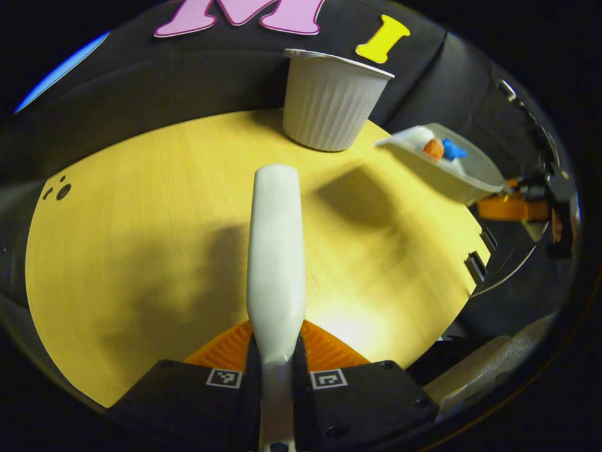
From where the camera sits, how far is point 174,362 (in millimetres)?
56

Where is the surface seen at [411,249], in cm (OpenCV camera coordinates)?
(16.2, 3.7, 25.8)

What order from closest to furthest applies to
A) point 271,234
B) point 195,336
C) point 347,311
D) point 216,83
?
point 271,234 → point 195,336 → point 347,311 → point 216,83

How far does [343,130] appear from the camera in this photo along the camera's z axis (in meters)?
0.284

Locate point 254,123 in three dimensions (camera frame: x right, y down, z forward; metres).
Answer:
(-0.084, -0.229, 0.340)

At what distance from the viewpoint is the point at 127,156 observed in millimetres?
232

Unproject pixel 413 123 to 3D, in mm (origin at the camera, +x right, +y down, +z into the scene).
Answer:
(384, -377, 501)

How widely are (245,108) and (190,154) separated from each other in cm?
19.9

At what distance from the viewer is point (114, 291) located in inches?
5.36

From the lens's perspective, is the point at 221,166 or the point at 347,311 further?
the point at 221,166

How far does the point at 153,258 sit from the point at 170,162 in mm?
172

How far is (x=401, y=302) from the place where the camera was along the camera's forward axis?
21.2 centimetres

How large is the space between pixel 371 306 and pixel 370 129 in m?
0.461

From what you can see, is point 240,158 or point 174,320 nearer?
point 174,320

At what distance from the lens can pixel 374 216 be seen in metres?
0.274

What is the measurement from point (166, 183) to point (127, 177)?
8.1cm

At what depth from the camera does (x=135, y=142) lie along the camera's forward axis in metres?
0.252

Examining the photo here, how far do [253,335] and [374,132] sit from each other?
1.709 feet

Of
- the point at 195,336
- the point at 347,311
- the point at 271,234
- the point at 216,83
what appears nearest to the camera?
the point at 271,234

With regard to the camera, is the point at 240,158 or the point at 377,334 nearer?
the point at 377,334

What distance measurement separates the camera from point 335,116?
0.259 m

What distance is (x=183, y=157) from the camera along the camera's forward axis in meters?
0.254

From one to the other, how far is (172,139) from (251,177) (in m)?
0.189
